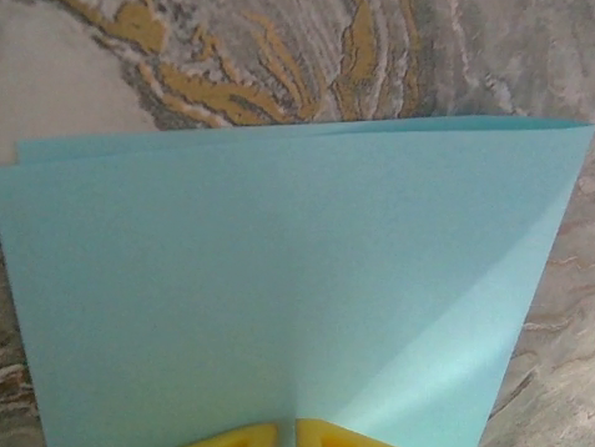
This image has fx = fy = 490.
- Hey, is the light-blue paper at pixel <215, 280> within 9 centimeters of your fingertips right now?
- yes
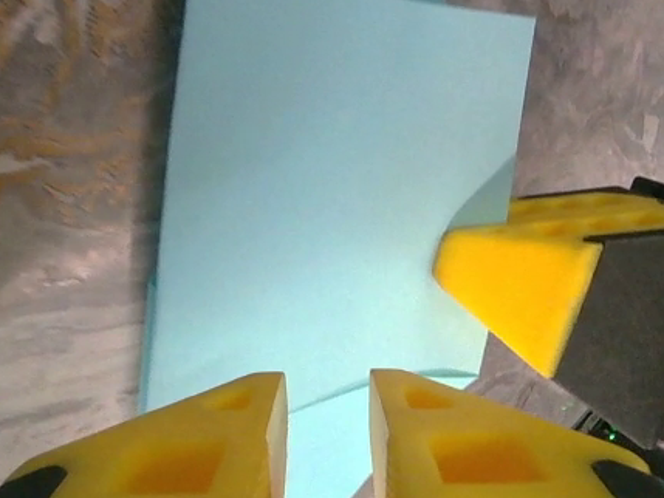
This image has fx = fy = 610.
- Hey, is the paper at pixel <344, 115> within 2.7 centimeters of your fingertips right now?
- no
